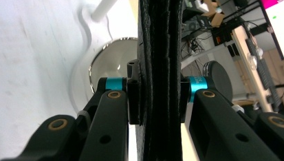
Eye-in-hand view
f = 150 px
> I want to know how far the surface at (209, 40) is from the camera.
The surface at (209, 40) sits about 233.3 centimeters away.
> Depth of the surface at (25, 118) from the viewer?
Looks like 19.5 centimeters.
> Let me check the distance from the surface at (93, 16) to the surface at (267, 12).
It comes to 150.4 centimeters.
> What distance is there between the surface at (25, 118) and the surface at (196, 135)?
Roughly 21.8 centimeters.
> From where this photo was taken, how far away is the surface at (219, 13)?
That's 218.8 centimeters.
> What's the straight distance from the surface at (209, 40) over to the surface at (219, 13)?
About 38.6 centimeters apart.
> Is the surface at (93, 16) farther from the camera than the surface at (196, 135), or is it the other way around?
The surface at (93, 16), by depth.
